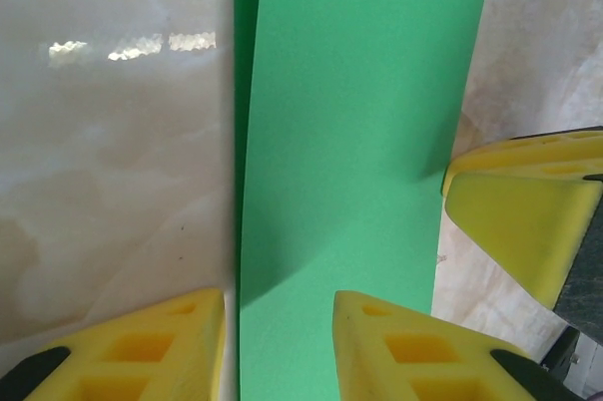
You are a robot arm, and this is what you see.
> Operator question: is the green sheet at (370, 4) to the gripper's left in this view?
no
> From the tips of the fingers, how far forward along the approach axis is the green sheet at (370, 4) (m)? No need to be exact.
The remaining forward travel before the fingers are even with the green sheet at (370, 4) is 0.04 m.
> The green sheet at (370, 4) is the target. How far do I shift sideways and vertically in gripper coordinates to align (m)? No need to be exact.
The in-plane displacement from the gripper axis to the green sheet at (370, 4) amounts to 0.02 m to the right and 0.07 m up.
